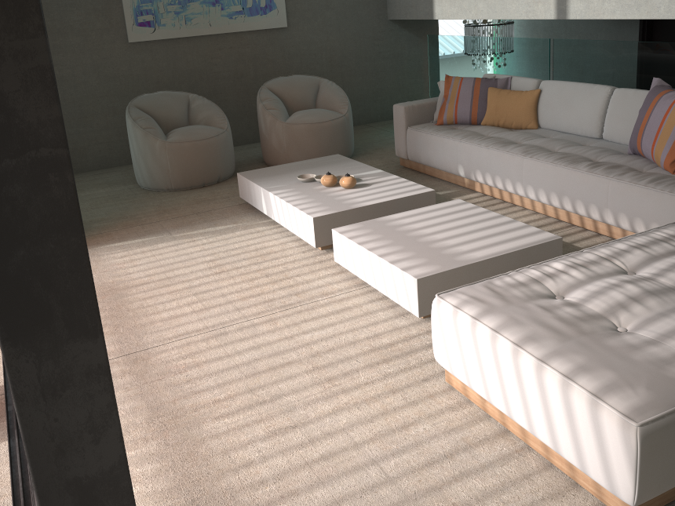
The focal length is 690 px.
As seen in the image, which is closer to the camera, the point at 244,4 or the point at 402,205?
the point at 402,205

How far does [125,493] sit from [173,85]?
6613 millimetres

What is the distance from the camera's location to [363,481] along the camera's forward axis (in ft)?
7.78

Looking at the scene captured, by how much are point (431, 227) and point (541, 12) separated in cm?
296

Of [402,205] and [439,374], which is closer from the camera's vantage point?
[439,374]

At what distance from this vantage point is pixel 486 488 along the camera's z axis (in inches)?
90.4

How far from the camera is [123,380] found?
3.10 metres

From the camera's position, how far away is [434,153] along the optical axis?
5.61 m

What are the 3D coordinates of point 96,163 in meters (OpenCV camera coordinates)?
(-2.45, -0.91, 7.03)

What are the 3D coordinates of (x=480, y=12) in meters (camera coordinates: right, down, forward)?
(1.38, -2.32, 6.51)

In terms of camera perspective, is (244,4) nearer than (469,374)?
No

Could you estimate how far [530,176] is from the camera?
4.64 m

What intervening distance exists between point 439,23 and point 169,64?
11.4 feet

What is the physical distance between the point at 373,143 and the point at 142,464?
203 inches

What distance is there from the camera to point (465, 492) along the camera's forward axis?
2286mm

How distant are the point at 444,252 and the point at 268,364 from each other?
1070 millimetres

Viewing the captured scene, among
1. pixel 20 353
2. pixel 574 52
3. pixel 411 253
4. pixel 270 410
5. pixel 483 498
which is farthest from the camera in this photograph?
pixel 574 52

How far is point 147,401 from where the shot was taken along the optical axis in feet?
9.62

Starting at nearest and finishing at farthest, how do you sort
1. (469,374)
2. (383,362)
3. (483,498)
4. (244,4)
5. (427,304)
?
1. (483,498)
2. (469,374)
3. (383,362)
4. (427,304)
5. (244,4)

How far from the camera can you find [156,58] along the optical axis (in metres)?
6.97

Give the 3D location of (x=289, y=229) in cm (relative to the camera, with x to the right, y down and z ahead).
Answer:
(-32, -16, 466)

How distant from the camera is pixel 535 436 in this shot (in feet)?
7.68

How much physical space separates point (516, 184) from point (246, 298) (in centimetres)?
212
